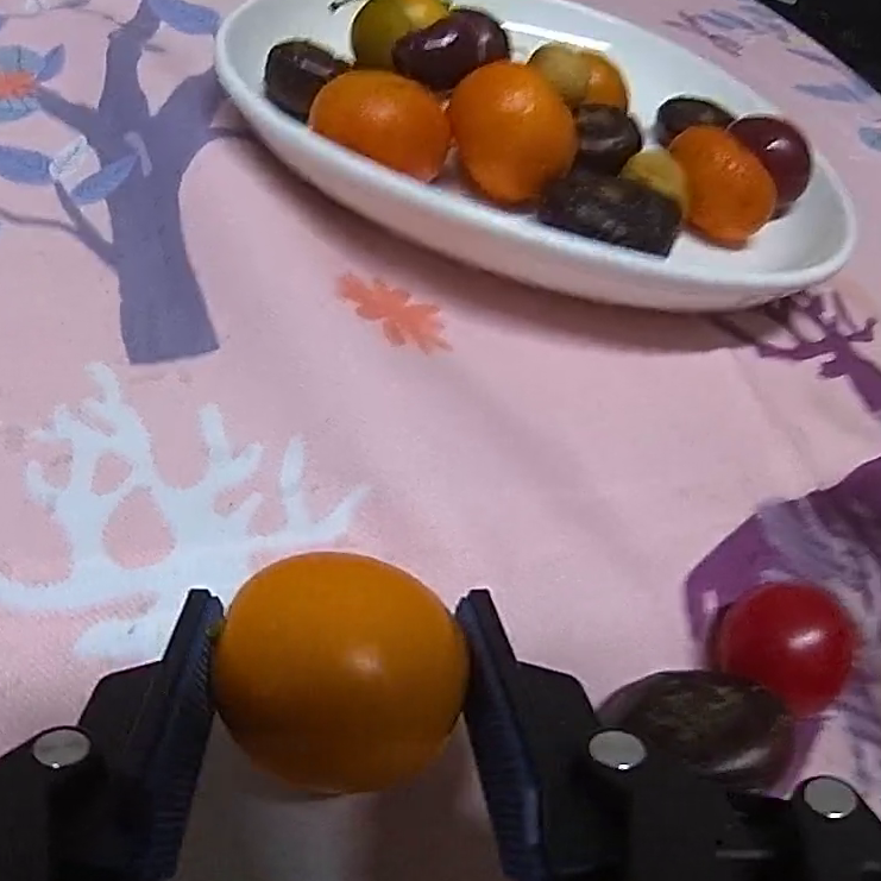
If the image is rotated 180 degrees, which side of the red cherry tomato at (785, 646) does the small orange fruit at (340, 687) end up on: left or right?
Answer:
right
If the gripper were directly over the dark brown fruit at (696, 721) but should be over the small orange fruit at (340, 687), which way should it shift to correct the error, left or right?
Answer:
left
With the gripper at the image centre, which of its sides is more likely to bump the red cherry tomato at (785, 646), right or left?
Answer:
right
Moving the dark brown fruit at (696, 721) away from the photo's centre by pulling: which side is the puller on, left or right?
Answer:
right
